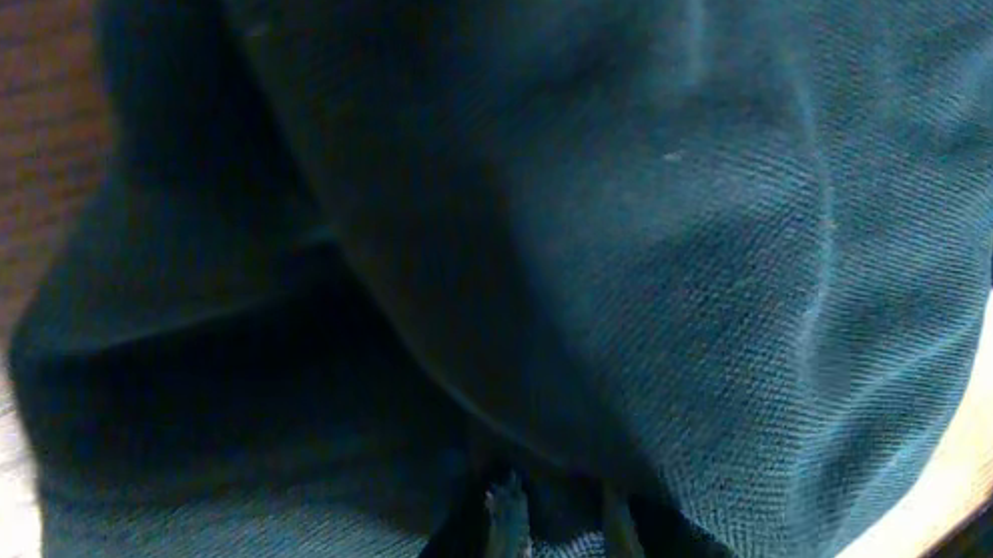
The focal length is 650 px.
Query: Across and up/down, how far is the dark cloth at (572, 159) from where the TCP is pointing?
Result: 0.002 m right and 0.042 m up, roughly.
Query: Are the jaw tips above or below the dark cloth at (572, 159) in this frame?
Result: In the frame, the jaw tips are below the dark cloth at (572, 159).
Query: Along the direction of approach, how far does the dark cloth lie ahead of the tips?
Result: About 0.026 m, forward only.
